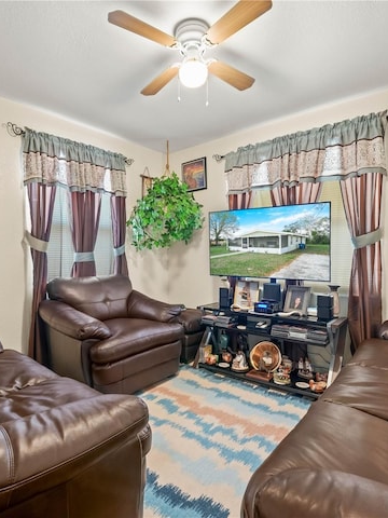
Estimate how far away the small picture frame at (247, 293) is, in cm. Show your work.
Edge pixels: (246, 280), (246, 310)
True span: about 29.8 cm
Span in the image = 310 - 280 = 30 px
Focal length: about 300 px
Depth = focal length * true span / span in the image = 300 * 29.8 / 30 = 298.0 cm
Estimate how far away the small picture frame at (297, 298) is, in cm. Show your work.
Edge pixels: (305, 286), (300, 315)
True span: about 26.6 cm
Span in the image = sqrt((305 - 300)^2 + (315 - 286)^2) = 29 px
Depth = focal length * true span / span in the image = 300 * 26.6 / 29 = 275.2 cm
